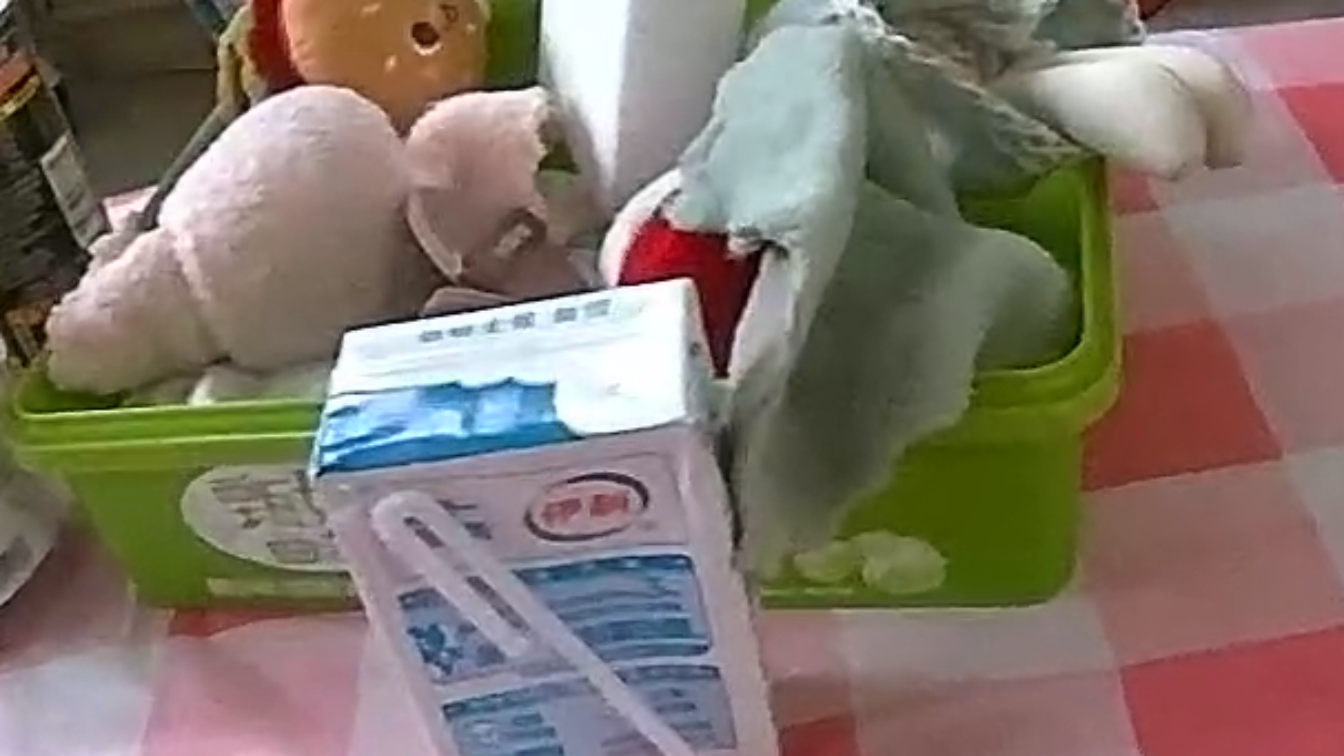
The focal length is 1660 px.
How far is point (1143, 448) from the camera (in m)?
0.387
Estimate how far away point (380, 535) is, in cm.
27.0
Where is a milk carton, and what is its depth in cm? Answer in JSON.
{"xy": [517, 473], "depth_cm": 26.3}
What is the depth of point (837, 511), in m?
0.293
